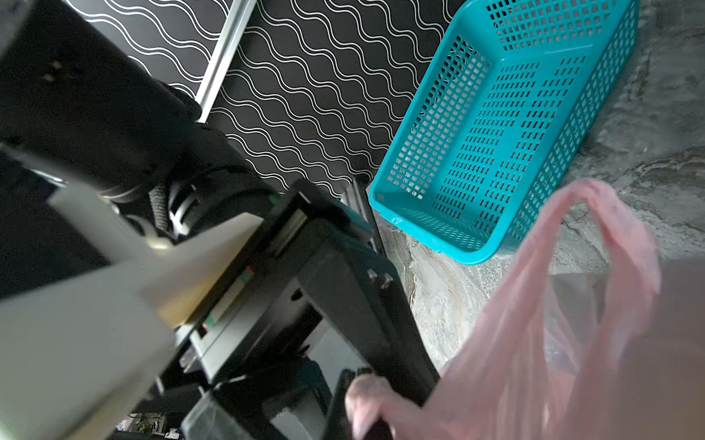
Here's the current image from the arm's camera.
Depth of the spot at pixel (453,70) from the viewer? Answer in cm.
Close to 48.9 cm.

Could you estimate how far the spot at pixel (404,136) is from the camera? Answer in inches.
19.3 in.

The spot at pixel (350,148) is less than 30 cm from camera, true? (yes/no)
no

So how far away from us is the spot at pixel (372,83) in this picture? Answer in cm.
It's about 62.3 cm away.

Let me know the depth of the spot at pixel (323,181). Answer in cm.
76.3 cm or so.

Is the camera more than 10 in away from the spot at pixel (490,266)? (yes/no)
yes

